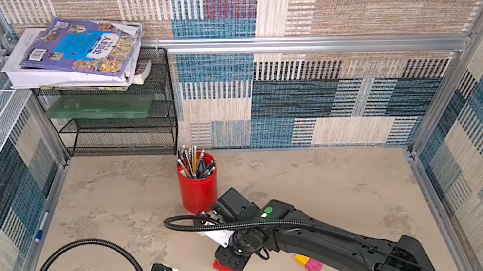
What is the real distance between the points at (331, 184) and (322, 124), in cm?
20.6
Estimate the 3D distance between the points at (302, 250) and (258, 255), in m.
0.21
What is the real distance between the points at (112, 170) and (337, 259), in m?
0.85
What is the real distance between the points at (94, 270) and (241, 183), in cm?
49.3
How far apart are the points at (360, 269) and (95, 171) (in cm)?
91.6
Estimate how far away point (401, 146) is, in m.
1.27
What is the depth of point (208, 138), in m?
1.24
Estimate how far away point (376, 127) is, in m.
1.22
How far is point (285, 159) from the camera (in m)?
1.22
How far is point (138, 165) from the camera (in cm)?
120.6
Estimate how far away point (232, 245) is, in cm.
76.4
